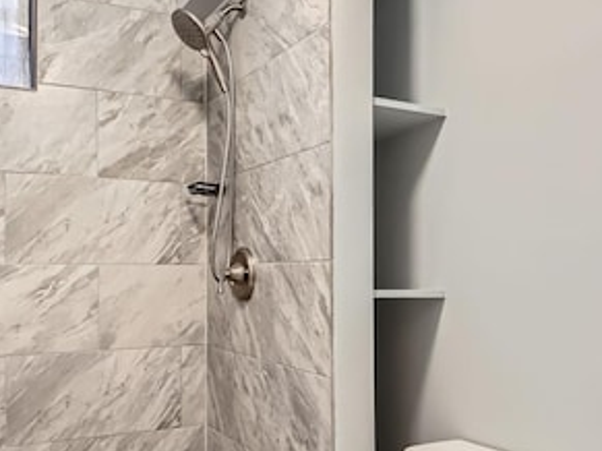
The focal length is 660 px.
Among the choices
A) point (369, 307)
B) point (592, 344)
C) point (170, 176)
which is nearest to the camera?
point (592, 344)

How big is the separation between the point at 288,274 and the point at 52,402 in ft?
3.32

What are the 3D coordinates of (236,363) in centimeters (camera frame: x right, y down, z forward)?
(-23, 48, 222)

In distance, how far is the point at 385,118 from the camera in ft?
6.28

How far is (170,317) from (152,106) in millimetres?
799

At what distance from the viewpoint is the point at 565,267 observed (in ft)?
5.00

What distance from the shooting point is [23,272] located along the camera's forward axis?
219 cm

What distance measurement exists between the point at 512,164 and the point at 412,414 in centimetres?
81

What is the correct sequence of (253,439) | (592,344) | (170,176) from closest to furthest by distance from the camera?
(592,344) < (253,439) < (170,176)

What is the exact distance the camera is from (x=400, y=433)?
204 centimetres

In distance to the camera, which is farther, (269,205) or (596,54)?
(269,205)

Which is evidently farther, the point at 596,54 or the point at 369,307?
the point at 369,307

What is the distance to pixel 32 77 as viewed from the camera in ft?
7.51

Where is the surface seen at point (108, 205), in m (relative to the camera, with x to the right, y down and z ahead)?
(-0.71, -0.07, 2.35)

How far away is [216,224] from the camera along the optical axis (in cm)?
236

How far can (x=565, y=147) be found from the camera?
154 cm

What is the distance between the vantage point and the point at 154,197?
96.1 inches

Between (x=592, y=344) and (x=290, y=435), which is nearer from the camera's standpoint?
(x=592, y=344)

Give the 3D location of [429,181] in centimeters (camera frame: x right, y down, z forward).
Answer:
(37, -12, 196)

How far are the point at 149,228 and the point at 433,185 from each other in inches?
42.1

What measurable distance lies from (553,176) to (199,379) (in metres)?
1.51

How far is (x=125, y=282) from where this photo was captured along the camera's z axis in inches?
93.3

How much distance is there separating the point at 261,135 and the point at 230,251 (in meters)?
0.44
